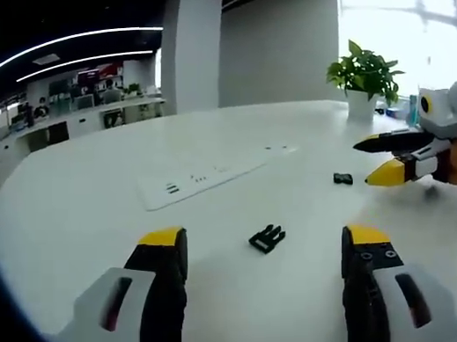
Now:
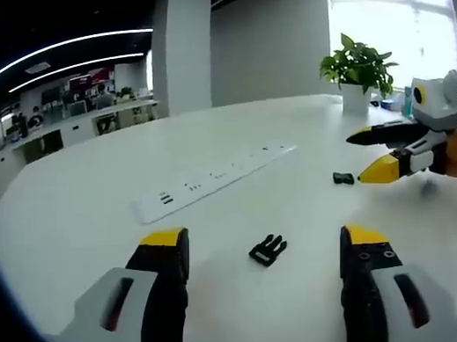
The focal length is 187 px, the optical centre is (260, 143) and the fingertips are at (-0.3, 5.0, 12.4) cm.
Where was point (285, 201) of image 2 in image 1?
[286, 196]
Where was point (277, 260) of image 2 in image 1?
[276, 248]
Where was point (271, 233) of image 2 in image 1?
[270, 224]
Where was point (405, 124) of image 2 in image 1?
[411, 132]
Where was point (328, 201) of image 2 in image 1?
[327, 199]
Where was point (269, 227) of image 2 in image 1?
[269, 218]
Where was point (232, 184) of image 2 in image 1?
[235, 178]
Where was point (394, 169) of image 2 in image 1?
[400, 173]
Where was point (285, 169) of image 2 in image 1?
[288, 167]
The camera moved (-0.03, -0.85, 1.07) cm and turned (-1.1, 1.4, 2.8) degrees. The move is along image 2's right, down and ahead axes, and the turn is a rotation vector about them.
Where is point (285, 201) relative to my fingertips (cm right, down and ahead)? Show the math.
Match in image 1: (286, 196)
Lens distortion: small
With the camera's turn undone = (286, 196) rotated by (1.1, -1.4, -2.8) degrees = (284, 191)
Disparity in y = 191 − 201 = -10 px
Pixels from centre = 191 − 143 = 48 px
Depth = (focal length × move down − pixels from centre × move ahead) / disparity = (187 × (-0.85) − 48 × 1.07) / (-10) = (-158.95 − 51.36) / (-10) = -210.31 / (-10) = 21.0 cm
Right of the camera ≈ 3.0 cm
Down from the camera ≈ 6.8 cm
From the fingertips = (right, down, depth) − fingertips = (3.0, 6.8, 21.0) − (-0.3, 5.0, 12.4) = (3.3, 1.8, 8.6) cm
Between the fingers? no
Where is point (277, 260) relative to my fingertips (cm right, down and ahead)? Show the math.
Match in image 1: (276, 248)
Lens distortion: too large to triangulate
Depth by eye ≈ 13.0 cm
Right of the camera ≈ 1.4 cm
Down from the camera ≈ 9.5 cm
From the fingertips = (right, down, depth) − fingertips = (1.4, 9.5, 13.0) − (-0.3, 5.0, 12.4) = (1.7, 4.5, 0.6) cm
Between the fingers? no
